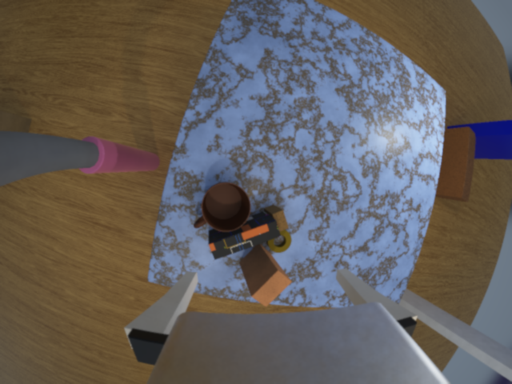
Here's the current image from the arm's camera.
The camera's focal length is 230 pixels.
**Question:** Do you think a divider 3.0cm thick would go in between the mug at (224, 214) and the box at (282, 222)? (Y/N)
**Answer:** Y

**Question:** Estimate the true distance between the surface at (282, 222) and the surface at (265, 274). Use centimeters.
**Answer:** 12.1cm

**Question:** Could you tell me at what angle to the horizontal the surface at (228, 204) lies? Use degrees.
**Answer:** 0 degrees

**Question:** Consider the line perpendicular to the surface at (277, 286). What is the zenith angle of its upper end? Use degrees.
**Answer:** 0 degrees

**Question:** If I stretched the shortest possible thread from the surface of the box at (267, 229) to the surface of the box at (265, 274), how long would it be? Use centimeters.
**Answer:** 3.7cm

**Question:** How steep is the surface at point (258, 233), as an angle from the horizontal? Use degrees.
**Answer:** 0 degrees

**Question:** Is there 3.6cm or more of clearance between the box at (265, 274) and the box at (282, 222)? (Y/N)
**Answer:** Y

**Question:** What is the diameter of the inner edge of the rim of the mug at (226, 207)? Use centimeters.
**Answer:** 9.5cm

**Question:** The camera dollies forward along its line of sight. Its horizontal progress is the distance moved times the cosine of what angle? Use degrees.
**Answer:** 77 degrees

